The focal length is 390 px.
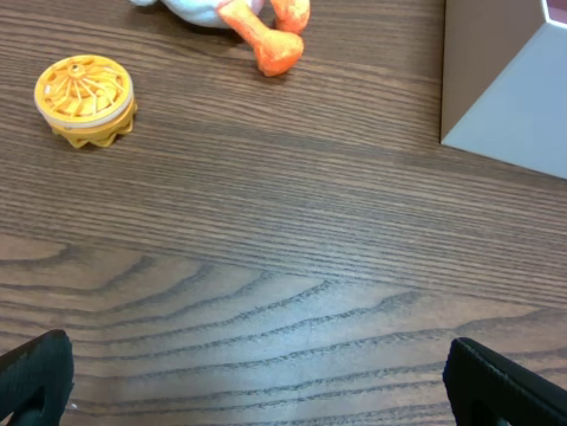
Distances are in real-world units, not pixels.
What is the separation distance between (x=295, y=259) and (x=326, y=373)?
0.188ft

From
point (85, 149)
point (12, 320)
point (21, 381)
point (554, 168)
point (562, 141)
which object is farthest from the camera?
point (554, 168)

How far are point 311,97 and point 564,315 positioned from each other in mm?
194

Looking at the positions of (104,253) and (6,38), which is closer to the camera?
(104,253)

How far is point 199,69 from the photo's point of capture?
25.3cm

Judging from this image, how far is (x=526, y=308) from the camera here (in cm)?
21.5

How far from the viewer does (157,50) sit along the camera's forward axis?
0.255m

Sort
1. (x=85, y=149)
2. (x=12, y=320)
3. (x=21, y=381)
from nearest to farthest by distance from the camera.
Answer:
(x=21, y=381) < (x=12, y=320) < (x=85, y=149)

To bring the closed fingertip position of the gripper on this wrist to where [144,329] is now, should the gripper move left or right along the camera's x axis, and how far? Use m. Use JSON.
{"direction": "left", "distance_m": 0.059}

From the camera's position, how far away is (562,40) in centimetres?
18.1

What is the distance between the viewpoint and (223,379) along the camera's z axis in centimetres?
17.2

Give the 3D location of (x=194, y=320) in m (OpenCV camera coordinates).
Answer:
(-0.043, 0.051, 0.181)

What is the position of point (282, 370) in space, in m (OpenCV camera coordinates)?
(-0.001, 0.073, 0.178)

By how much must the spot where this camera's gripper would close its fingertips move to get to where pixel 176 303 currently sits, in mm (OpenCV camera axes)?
(-46, 10, 88)

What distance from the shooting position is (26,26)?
24.6 cm

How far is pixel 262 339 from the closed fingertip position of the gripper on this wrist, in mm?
92

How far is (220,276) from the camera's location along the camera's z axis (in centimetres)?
19.3

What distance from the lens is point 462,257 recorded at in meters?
0.222

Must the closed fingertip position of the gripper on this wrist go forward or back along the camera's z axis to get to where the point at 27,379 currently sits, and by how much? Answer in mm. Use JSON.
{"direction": "back", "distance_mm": 21}

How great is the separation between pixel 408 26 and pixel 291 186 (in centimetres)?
18.2

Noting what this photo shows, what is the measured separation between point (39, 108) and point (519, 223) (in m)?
0.281

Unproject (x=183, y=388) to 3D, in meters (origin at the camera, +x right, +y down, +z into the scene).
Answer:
(-0.045, 0.078, 0.168)

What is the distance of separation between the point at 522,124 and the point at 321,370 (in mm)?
180

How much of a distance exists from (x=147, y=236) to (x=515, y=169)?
234 mm

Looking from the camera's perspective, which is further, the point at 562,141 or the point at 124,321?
the point at 562,141

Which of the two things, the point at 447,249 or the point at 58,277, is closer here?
the point at 58,277

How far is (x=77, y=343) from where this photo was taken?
0.550 feet
